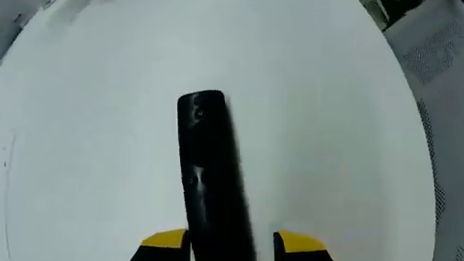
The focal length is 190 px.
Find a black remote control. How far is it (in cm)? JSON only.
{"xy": [220, 228], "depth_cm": 11.4}
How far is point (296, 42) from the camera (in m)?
0.209
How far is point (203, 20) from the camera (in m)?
0.223
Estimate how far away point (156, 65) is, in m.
0.199
